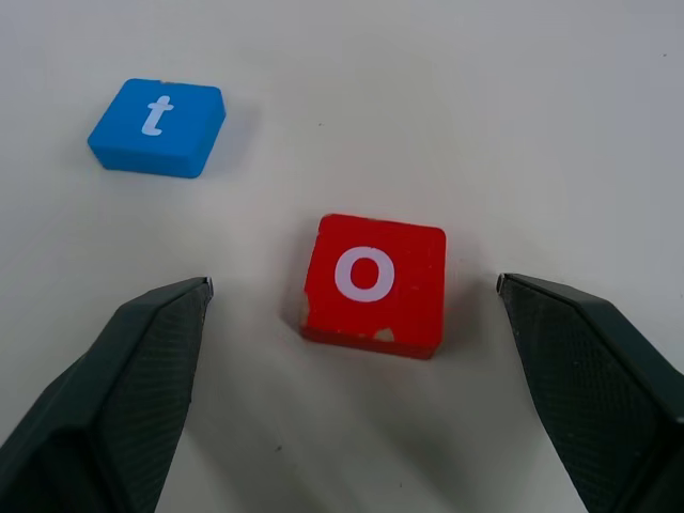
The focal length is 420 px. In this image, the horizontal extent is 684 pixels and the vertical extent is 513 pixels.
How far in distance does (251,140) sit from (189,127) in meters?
0.020

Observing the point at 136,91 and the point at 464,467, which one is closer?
the point at 464,467

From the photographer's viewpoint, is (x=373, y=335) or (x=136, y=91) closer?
(x=373, y=335)

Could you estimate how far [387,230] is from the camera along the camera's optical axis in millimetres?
104

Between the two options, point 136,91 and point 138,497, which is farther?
point 136,91

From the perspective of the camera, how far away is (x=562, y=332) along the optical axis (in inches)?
2.96

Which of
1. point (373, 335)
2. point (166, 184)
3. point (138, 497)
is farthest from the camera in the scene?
point (166, 184)

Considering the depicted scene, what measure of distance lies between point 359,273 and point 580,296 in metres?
0.045

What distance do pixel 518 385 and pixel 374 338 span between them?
0.118 ft

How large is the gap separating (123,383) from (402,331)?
0.055 meters

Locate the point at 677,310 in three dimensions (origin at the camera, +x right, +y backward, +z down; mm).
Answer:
(86, -105, 14)

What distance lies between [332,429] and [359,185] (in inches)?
2.66

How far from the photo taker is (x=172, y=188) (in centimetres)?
12.5

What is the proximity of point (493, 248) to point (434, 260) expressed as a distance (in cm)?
2.4

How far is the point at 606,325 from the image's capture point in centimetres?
6.8

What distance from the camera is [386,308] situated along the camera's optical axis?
9.4 centimetres

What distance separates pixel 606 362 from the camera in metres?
0.063

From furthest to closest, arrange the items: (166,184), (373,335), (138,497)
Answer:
(166,184), (373,335), (138,497)

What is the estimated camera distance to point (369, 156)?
0.130 metres

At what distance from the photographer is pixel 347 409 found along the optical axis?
0.308 feet

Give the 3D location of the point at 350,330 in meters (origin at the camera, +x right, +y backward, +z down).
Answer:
(0.003, -0.092, 0.016)

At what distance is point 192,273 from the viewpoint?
110mm

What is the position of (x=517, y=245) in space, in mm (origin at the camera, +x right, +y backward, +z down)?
(50, -114, -3)
